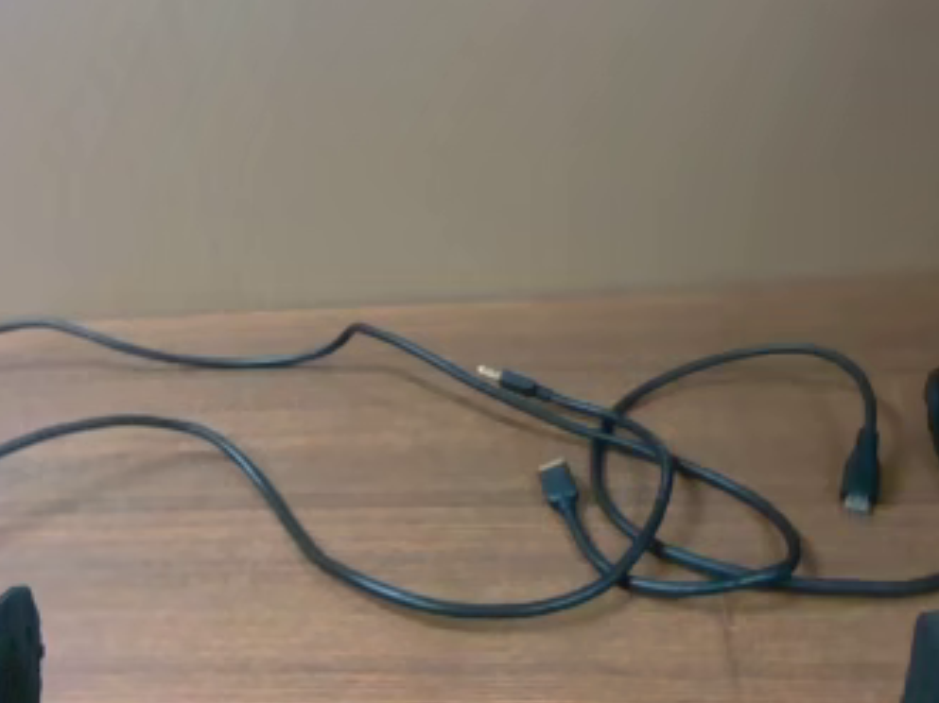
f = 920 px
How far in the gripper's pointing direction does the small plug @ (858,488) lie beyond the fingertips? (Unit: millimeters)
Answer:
264 millimeters more.
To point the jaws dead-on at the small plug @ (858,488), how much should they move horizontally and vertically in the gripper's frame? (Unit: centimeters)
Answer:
Move 16.0 centimeters right and 16.4 centimeters down.
